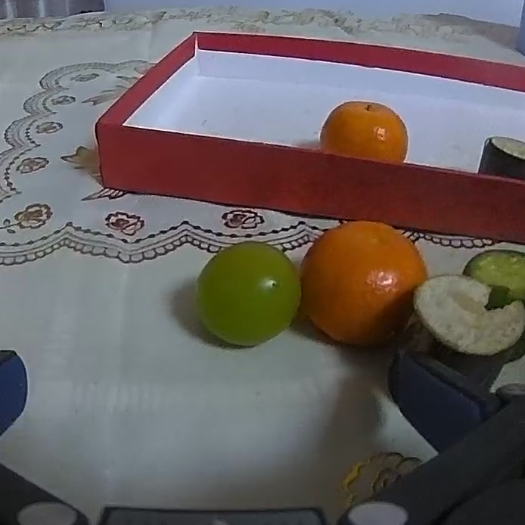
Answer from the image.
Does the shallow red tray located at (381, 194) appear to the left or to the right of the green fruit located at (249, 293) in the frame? right
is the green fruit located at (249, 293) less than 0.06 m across Yep.
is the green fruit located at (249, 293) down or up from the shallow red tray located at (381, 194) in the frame down
